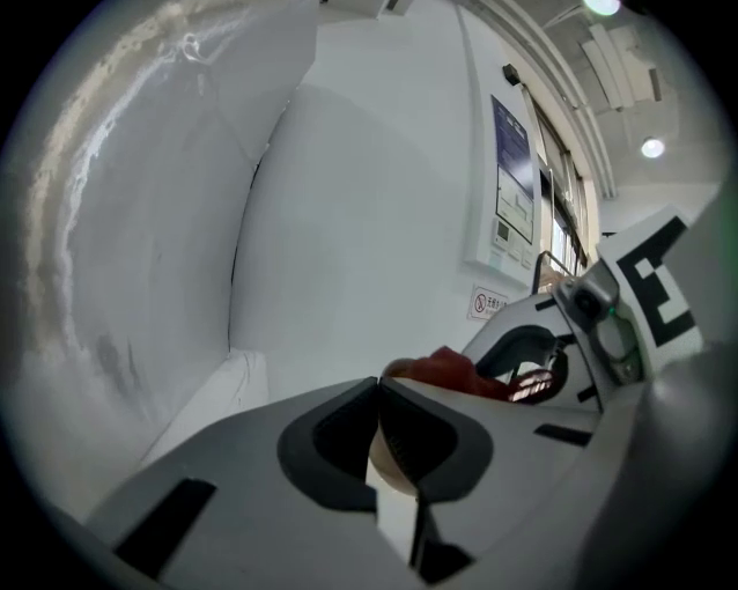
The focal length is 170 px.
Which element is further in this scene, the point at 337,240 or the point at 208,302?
the point at 337,240

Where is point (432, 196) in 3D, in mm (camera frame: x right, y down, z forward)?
(172, -272, 424)

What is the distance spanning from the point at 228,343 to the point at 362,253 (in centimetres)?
32.3

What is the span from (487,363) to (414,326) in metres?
0.356

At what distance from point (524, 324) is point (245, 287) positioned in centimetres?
41.3

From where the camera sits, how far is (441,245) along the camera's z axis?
1.499 ft

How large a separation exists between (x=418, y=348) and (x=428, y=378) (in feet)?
1.334

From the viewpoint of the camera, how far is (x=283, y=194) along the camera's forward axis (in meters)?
0.306

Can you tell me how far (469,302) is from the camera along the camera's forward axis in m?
0.527

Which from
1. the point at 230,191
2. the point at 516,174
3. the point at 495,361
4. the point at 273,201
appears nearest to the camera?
the point at 495,361

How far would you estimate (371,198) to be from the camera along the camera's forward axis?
0.371 m

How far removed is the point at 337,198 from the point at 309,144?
0.146 m

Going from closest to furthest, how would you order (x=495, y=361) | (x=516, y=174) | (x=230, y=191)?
1. (x=495, y=361)
2. (x=230, y=191)
3. (x=516, y=174)

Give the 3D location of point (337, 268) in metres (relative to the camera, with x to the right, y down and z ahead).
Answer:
(-0.068, -0.056, 0.368)

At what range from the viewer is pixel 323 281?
0.362 meters

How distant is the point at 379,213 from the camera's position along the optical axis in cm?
38.3

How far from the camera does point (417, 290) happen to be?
1.470 feet

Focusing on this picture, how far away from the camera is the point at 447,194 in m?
0.440

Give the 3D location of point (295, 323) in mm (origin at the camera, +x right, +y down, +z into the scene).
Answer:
(-156, 60, 352)

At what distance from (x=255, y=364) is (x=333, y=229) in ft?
1.019

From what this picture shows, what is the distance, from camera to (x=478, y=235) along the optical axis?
1.486 ft

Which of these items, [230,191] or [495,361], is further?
[230,191]

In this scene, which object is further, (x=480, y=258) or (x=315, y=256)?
(x=480, y=258)
